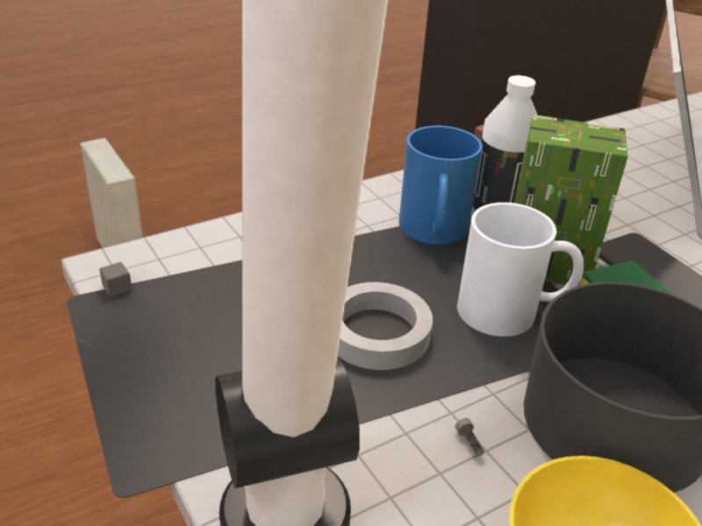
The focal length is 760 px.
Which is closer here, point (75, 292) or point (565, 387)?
point (565, 387)

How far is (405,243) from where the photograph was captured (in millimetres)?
907

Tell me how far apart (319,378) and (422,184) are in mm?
469

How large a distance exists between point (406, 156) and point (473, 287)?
0.651 feet

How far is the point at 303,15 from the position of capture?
0.28 m

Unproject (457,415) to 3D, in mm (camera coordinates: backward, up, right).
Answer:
(-686, -139, 97)

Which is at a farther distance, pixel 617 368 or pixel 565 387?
pixel 617 368

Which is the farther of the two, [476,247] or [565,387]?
[476,247]

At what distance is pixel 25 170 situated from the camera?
268.0cm

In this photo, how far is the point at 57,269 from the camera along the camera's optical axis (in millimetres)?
2224

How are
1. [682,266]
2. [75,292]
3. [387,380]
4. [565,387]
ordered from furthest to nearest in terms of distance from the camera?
[682,266] > [75,292] > [387,380] > [565,387]

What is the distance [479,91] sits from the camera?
1.97 m

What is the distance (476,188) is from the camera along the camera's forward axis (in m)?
0.94

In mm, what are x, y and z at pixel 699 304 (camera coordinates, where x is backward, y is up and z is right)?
(-825, -45, 380)

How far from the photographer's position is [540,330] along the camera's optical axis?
643 mm

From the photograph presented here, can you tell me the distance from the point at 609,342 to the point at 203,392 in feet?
1.29

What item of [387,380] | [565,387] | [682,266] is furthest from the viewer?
[682,266]

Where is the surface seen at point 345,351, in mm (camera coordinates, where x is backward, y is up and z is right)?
(-729, -85, -5)

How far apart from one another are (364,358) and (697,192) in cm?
48.3

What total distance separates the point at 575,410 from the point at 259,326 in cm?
31.5

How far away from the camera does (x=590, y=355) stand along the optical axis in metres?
0.75

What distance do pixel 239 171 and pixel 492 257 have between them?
211.9 centimetres

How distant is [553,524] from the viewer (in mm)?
586
